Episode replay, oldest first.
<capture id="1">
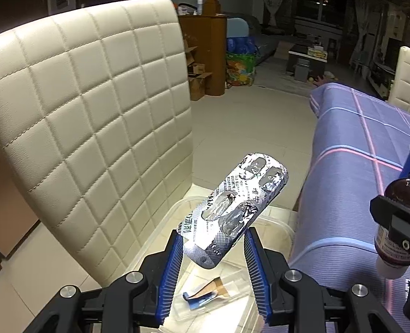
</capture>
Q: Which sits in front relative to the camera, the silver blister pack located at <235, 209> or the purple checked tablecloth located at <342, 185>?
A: I'd say the silver blister pack.
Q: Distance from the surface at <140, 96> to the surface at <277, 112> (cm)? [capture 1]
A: I get 189.2 cm.
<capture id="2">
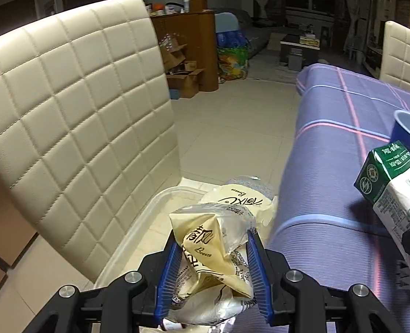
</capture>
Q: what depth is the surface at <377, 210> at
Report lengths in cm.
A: It's about 12.7 cm away.
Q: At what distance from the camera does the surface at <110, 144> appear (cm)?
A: 37.2 cm, roughly.
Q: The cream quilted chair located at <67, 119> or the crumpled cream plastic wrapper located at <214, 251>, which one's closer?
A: The crumpled cream plastic wrapper is closest.
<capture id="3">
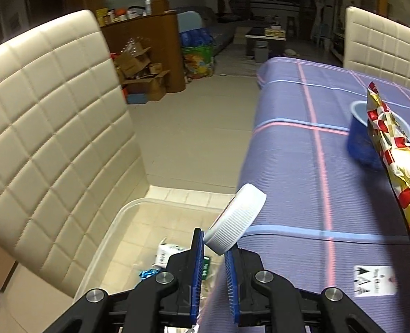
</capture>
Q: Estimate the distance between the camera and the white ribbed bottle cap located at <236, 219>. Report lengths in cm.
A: 9.6 cm.
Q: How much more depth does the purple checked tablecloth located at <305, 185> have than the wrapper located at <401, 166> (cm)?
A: Close to 6.9 cm.
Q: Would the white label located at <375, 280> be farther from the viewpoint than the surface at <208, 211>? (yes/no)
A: no
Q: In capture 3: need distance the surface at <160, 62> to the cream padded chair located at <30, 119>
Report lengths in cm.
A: Around 204.8 cm.
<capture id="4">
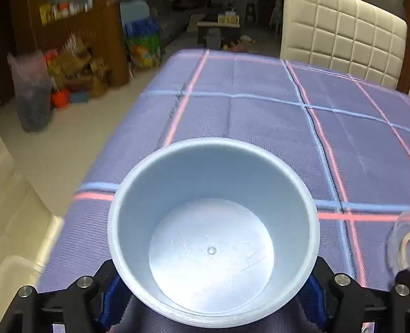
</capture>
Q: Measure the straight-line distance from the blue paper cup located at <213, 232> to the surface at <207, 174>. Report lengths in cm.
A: Around 3.0 cm, point to point.
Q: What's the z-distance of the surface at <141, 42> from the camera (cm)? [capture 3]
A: Its depth is about 195.1 cm.
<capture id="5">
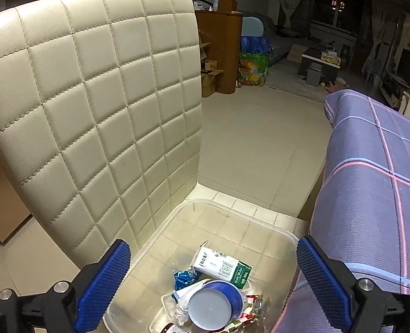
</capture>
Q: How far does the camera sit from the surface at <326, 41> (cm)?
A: The depth is 439.2 cm.
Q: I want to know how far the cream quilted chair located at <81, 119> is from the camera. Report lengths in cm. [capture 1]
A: Approximately 26.5 cm.
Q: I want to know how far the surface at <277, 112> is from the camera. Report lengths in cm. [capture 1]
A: It's roughly 202.8 cm from the lens.
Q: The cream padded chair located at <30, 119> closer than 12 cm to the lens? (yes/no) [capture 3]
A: no
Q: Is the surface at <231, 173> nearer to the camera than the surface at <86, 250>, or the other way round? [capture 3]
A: The surface at <86, 250> sits closer.
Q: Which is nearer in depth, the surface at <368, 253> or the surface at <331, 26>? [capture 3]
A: Pretty sure it's the surface at <368, 253>.
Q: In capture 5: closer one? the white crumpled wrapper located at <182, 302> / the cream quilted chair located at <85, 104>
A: The cream quilted chair is in front.
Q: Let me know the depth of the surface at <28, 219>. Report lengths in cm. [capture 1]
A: 97.3 cm from the camera.
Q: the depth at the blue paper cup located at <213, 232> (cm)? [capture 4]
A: Around 11.3 cm.
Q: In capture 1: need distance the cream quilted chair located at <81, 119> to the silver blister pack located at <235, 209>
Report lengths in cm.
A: Looks like 25.3 cm.
